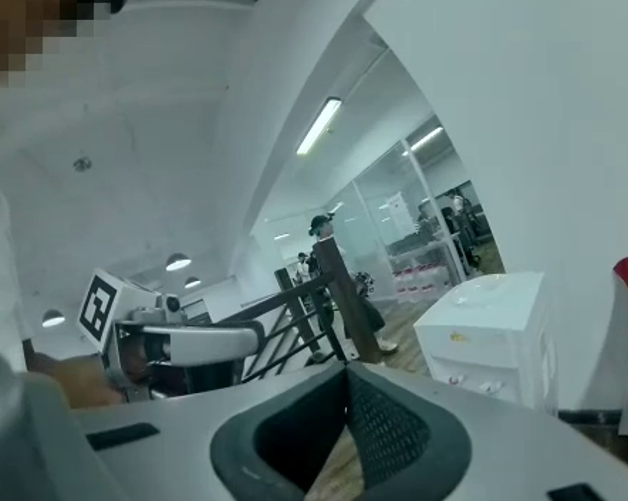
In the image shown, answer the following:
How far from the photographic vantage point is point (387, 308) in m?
3.41

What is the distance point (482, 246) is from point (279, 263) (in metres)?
4.54

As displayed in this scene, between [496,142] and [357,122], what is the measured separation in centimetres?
293.2

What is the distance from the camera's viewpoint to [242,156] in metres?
2.33

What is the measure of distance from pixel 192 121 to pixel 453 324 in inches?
132.59

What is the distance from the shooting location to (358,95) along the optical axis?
2433 mm

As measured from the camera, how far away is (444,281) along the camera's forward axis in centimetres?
263.9

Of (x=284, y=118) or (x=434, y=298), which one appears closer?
(x=284, y=118)

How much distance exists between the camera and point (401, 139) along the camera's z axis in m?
2.66

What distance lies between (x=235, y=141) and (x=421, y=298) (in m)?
3.42

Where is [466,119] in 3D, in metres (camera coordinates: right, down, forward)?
(0.521, -0.475, 0.575)

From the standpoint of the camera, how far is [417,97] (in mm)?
2256

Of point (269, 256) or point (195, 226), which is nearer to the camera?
point (269, 256)

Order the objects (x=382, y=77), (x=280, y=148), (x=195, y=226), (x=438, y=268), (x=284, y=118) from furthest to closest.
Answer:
(x=195, y=226) > (x=438, y=268) > (x=382, y=77) > (x=280, y=148) > (x=284, y=118)

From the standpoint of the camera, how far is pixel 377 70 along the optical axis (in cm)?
205.7

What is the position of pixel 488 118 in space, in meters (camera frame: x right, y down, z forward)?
(0.562, -0.456, 0.511)

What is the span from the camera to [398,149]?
9.488 feet

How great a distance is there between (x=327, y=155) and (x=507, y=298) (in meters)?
3.77

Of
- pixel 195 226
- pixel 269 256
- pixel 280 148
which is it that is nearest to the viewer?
pixel 280 148

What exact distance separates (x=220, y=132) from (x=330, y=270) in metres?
2.55

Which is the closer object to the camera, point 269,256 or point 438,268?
point 438,268

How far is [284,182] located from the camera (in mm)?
4153

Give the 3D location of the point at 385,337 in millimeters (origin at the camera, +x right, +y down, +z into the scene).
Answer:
(869, 1080, 2432)
